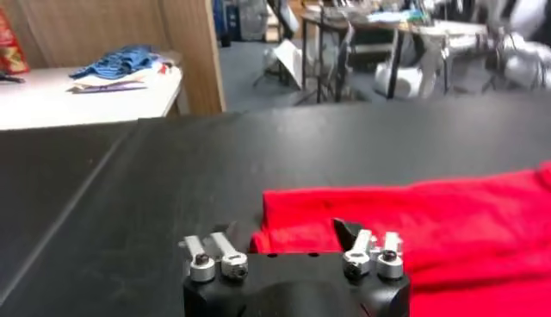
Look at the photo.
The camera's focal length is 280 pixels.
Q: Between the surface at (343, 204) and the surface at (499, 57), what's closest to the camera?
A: the surface at (343, 204)
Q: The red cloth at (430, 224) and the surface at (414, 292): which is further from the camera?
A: the red cloth at (430, 224)
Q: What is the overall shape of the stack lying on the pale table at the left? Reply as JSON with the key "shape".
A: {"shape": "low, uneven mound"}
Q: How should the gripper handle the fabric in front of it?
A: Pinch it gently by an edge and lift slowly so it doesn't bunch up or snag.
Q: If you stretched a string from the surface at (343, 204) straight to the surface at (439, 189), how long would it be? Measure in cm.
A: ~12.5 centimeters
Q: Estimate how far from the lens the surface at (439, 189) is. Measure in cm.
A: ~35.0 centimeters
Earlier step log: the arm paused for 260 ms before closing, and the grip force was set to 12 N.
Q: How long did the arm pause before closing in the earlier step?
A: The arm paused for 260 ms before closing.
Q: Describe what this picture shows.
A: A gripper is at a dark tabletop with red fabric on it, while a pale table with a small stack of folded cloth and a cluttered room are visible behind.
